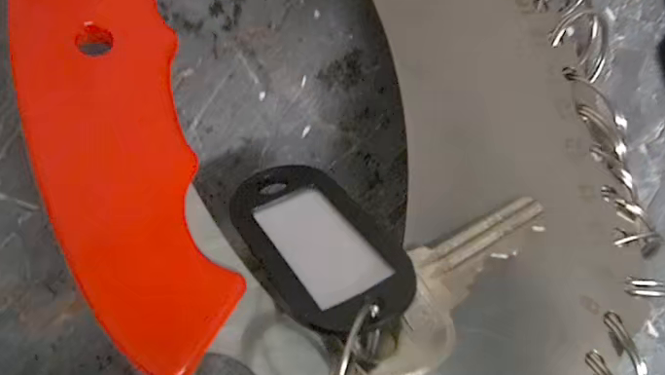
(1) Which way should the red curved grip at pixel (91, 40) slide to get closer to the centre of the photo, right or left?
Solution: Right
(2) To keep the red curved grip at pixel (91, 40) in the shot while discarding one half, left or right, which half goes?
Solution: Right
